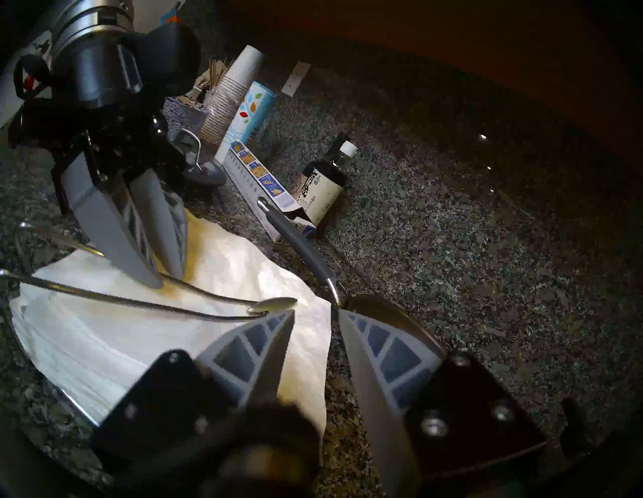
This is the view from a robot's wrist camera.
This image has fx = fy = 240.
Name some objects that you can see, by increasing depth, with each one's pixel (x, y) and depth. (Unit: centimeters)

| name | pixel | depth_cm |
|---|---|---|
| white paper towel | [94, 351] | 9.3 |
| metal tongs | [256, 309] | 18.8 |
| brown bottle | [320, 184] | 46.1 |
| cardboard box | [254, 180] | 47.2 |
| stacked paper cups | [227, 97] | 64.7 |

